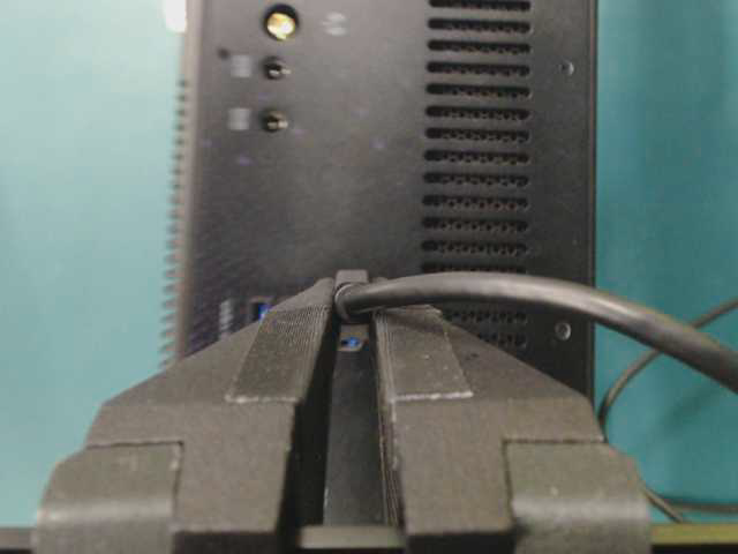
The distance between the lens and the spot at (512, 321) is eight inches.
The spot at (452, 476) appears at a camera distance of three inches.
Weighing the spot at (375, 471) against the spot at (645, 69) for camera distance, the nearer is the spot at (375, 471).
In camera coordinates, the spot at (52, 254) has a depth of fifteen inches.
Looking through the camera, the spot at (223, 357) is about four inches away.
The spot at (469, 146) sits eight inches from the camera.
